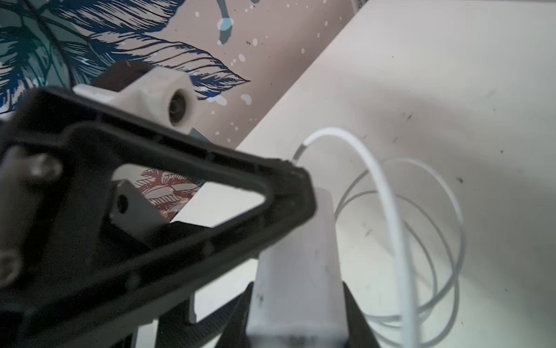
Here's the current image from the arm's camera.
- depth to the spot at pixel x=411, y=40: 34.8 cm
- the spot at pixel x=466, y=308 distance from viewpoint: 19.2 cm
- Euclidean distance the spot at pixel x=18, y=333 to the spot at pixel x=411, y=40: 45.8 cm
- range the spot at pixel x=152, y=167 to the spot at pixel x=552, y=19: 44.7 cm
- farther of the spot at pixel x=223, y=131 and the spot at pixel x=18, y=333: the spot at pixel x=223, y=131
